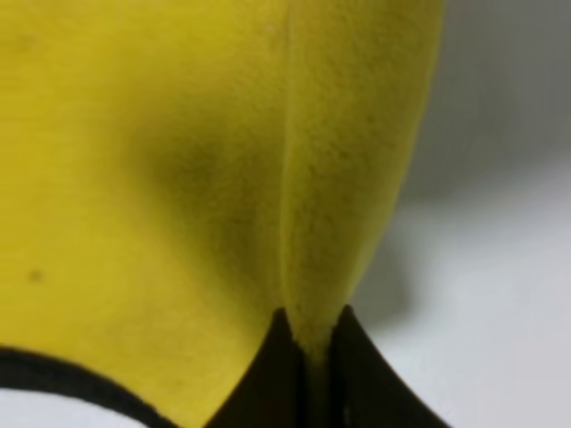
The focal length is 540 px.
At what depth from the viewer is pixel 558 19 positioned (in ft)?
0.500

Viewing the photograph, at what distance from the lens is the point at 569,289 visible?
0.166 metres

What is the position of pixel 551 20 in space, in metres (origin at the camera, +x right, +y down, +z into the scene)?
(0.075, -0.053, 0.153)

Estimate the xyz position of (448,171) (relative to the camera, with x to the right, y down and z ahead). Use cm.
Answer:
(4.9, -1.2, 16.4)

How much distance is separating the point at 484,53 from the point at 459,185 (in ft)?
0.126

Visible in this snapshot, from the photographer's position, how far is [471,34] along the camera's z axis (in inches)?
6.11

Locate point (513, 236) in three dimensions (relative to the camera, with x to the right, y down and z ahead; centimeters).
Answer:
(6.9, 0.8, 16.5)

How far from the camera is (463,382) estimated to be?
17.4 cm

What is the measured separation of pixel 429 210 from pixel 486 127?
29 mm

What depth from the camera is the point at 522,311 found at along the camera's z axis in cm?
16.8

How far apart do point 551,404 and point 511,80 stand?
101 millimetres

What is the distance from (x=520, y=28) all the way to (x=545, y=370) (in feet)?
0.338

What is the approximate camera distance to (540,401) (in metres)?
0.172

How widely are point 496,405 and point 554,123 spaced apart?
8.9 centimetres

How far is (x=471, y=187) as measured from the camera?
0.538ft

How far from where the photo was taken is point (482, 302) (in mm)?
169

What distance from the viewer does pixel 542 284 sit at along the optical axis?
0.167 m

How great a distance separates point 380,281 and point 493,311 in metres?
0.036
